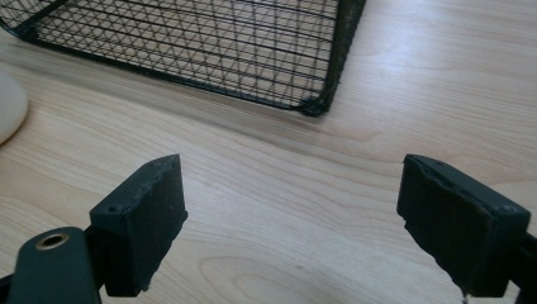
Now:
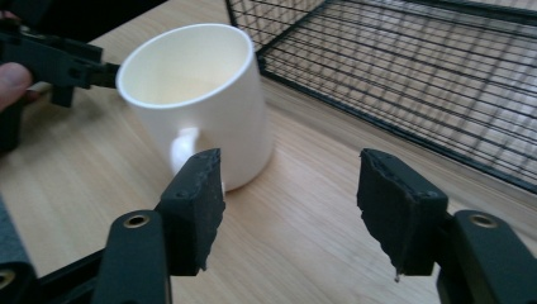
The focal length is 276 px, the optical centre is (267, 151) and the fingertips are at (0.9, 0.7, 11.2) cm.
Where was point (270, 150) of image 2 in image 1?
[25, 110]
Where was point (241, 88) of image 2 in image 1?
out of view
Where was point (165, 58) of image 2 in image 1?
out of view
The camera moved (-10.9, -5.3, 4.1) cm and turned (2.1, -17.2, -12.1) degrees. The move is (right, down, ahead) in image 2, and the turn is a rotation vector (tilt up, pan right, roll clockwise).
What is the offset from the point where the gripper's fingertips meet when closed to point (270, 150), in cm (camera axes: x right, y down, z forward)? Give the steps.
Same point in image 1: (25, 110)
Lens distortion: small
Without the rotation = (25, 110) rotated by (-2.1, 17.2, 12.1) degrees = (154, 93)
Shift in x = 154 - 270 = -116 px
Pixels from centre = 154 - 267 = -113 px
Depth = (focal length × move right - pixels from centre × move ahead) / shift = (276 × (-10.9) - (-113) × 4.1) / (-116) = (-3008.4 - (-463.3)) / (-116) = -2545.1 / (-116) = 21.9 cm
Right of the camera = (x - centre x) × depth / focal length = (270 - 267) × 21.9 / 276 = 0.2 cm
Down from the camera = (y - centre y) × depth / focal length = (150 - 151) × 21.9 / 276 = -0.1 cm
From the fingertips = (right, down, depth) - fingertips = (0.2, -0.1, 21.9) - (0.9, 0.7, 11.2) = (-0.7, -0.8, 10.7) cm
Would closing now pinch that exact spot? no
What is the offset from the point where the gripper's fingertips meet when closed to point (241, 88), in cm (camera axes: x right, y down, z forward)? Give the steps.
Same point in image 1: out of view, so can't triangulate
Estimated depth ≈ 14.7 cm
Right of the camera = (x - centre x) × depth / focal length = (241 - 267) × 14.7 / 276 = -1.4 cm
Down from the camera = (y - centre y) × depth / focal length = (88 - 151) × 14.7 / 276 = -3.4 cm
From the fingertips = (right, down, depth) - fingertips = (-1.4, -3.4, 14.7) - (0.9, 0.7, 11.2) = (-2.3, -4.1, 3.5) cm
Would closing now pinch that exact spot? no
